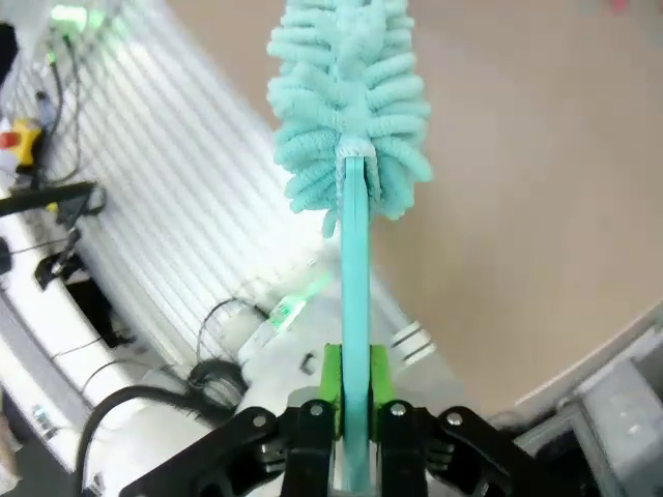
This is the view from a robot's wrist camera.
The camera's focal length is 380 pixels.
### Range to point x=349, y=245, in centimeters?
12.3 centimeters

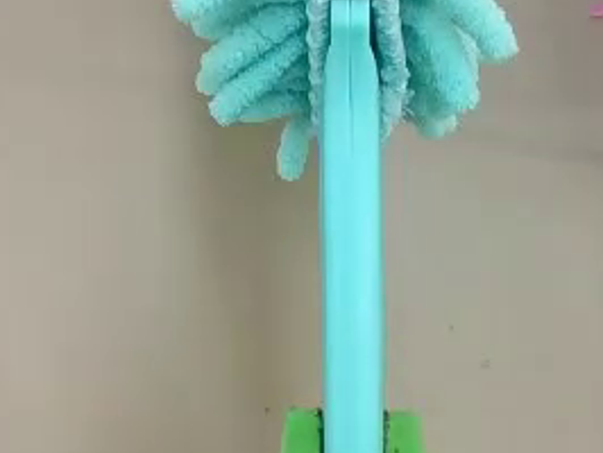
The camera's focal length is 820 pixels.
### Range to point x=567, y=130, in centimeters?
43.2 centimeters

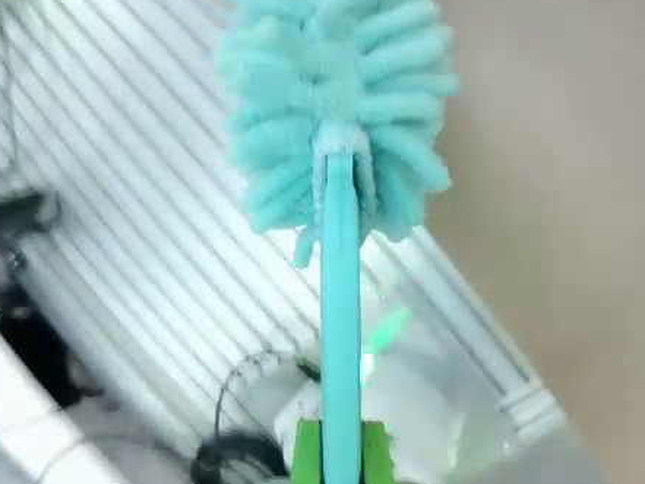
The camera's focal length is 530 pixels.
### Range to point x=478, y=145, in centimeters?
32.9 centimeters

